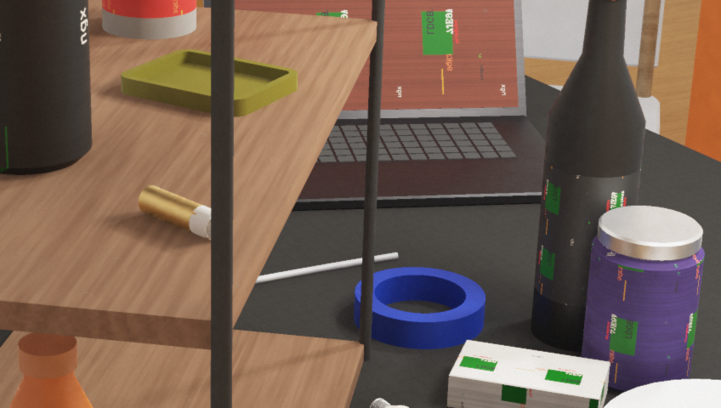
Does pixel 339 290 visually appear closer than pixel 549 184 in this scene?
No

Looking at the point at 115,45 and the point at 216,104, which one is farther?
the point at 115,45

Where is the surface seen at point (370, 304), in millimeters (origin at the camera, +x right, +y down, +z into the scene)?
(8, 78, 1260)

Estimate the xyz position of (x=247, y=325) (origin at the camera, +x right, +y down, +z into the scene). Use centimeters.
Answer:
(-9.2, 10.0, 132.8)

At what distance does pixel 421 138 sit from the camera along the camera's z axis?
1.734m

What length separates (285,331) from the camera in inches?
51.97

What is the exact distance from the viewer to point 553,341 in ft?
4.298

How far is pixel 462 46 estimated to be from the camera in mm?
1816

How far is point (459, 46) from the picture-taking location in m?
1.816

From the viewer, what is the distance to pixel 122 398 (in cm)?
117.8

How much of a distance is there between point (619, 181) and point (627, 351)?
0.132m

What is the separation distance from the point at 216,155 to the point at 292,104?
0.319 m

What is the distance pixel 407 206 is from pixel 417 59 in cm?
27.8

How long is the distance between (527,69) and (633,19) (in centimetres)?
176.7

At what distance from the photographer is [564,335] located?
4.274ft

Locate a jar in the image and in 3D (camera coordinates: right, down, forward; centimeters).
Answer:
(644,295), at (21.0, 6.8, 120.2)

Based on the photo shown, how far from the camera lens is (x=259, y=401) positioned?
1.180 m

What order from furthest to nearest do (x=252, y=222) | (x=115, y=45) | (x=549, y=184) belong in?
(x=549, y=184) → (x=115, y=45) → (x=252, y=222)
